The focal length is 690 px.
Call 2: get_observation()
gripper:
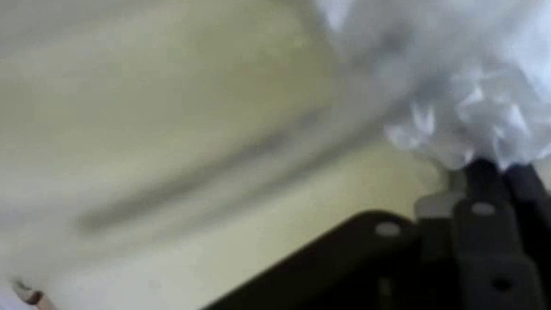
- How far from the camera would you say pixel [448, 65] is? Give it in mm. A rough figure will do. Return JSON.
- {"estimate_mm": 147}
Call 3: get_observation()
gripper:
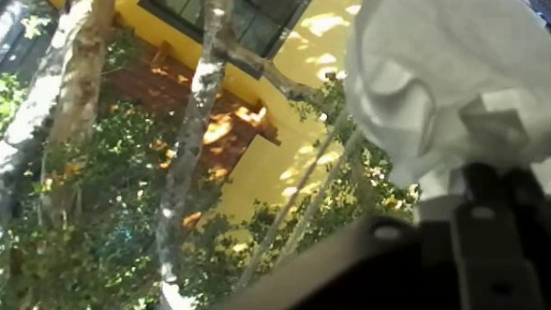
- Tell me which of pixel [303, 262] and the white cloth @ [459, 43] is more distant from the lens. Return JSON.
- {"estimate": "white cloth @ [459, 43]"}
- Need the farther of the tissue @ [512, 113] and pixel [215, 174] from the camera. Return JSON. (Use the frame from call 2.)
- {"estimate": "pixel [215, 174]"}
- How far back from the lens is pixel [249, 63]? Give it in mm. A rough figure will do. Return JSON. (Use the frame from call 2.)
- {"estimate_mm": 159}
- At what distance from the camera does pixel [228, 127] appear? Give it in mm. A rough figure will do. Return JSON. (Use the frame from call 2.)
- {"estimate_mm": 172}
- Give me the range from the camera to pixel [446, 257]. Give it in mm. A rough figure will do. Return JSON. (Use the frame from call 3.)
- {"estimate_mm": 121}
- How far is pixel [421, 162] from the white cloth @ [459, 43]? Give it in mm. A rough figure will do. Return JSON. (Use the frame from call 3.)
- {"estimate_mm": 27}
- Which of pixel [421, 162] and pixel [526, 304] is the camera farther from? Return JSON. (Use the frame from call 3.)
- {"estimate": "pixel [421, 162]"}
